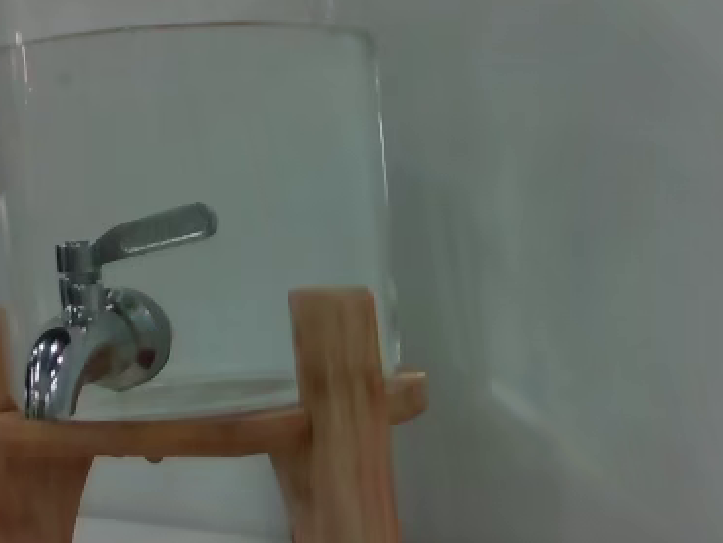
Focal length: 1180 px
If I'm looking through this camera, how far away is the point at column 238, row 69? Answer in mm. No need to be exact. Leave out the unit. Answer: 405
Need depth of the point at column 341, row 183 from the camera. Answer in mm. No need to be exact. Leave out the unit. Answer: 420
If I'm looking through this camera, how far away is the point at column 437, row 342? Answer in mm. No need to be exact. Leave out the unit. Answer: 562
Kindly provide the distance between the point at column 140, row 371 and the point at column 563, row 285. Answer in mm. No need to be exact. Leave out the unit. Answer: 208
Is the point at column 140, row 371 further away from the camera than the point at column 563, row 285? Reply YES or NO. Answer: NO.
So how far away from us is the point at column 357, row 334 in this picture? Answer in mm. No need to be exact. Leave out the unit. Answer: 377
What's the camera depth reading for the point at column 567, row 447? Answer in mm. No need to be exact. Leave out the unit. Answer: 527
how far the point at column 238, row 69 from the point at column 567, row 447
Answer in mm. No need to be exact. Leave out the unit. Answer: 234
